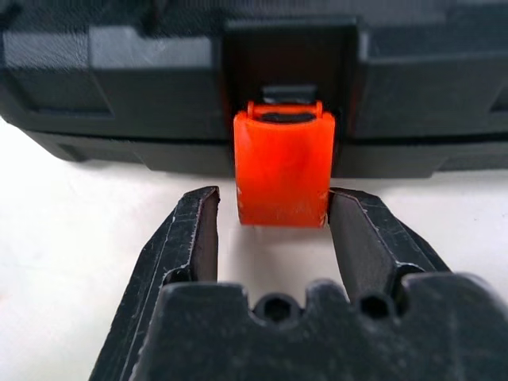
Teleop here, how wide is the latch so I can set the jaws? Roughly is fine. Spell it out. three centimetres
